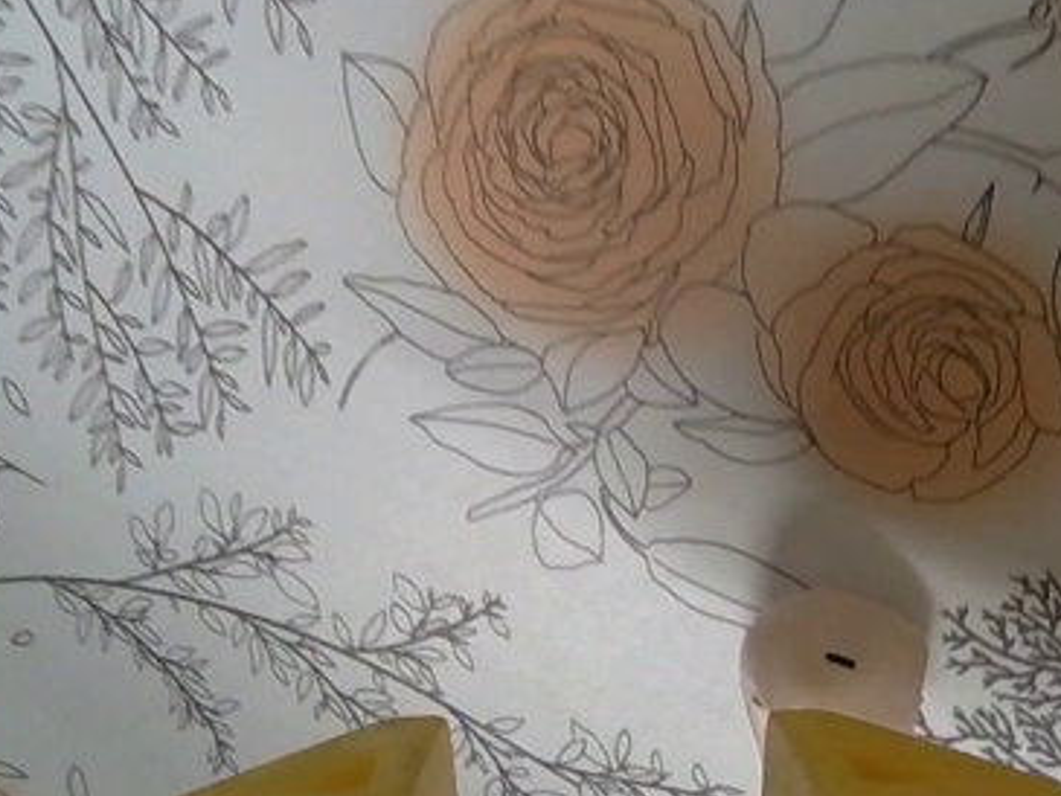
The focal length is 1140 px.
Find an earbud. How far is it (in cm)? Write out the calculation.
Location: (829, 652)
Endpoints: (741, 669), (927, 655)
Size in pixels = sqrt((927 - 741)^2 + (669 - 655)^2) = 187 px
Actual size: about 1.8 cm
Depth = focal length * actual size / size in pixels = 1140 * 1.8 / 187 = 11.0 cm
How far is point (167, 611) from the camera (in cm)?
14.5
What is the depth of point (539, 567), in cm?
12.7
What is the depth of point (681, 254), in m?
0.117
